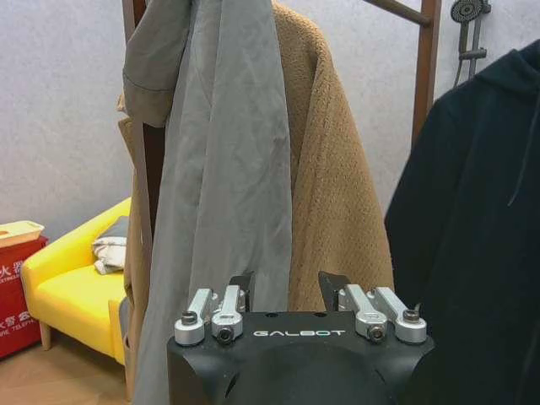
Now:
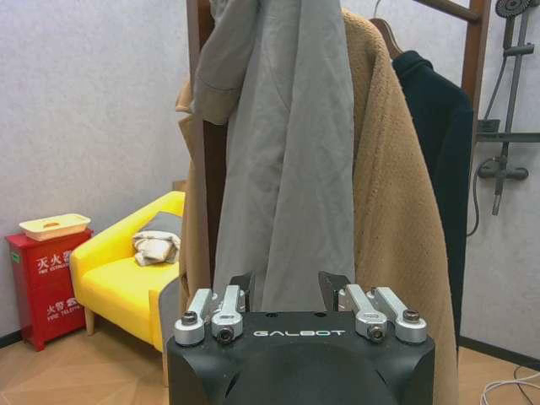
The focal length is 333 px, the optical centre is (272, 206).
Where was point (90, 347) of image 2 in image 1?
[46, 363]
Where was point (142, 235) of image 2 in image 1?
[102, 242]
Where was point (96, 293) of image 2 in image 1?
[51, 305]
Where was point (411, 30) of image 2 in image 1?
[373, 32]
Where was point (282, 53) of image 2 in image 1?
[207, 50]
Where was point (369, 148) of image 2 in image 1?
[313, 155]
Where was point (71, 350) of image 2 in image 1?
[24, 368]
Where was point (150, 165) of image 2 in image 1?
[111, 168]
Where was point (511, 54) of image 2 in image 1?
[466, 58]
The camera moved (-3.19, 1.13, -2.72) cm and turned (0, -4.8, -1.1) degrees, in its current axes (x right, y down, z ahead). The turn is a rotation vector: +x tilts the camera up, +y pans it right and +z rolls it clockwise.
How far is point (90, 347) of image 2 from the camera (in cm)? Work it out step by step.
In image 1: (46, 363)
Lens distortion: small
Without the rotation = (46, 363) rotated by (0, 4.8, 1.1) degrees = (82, 351)
Parallax in x = 82 - 90 = -8 px, too small to triangulate
Depth ≈ 178.3 cm
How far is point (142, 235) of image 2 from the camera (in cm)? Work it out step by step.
In image 1: (102, 242)
Lens distortion: small
Without the rotation = (102, 242) rotated by (0, 4.8, 1.1) degrees = (135, 238)
Parallax in x = 135 - 142 = -7 px, too small to triangulate
Depth ≈ 188.5 cm
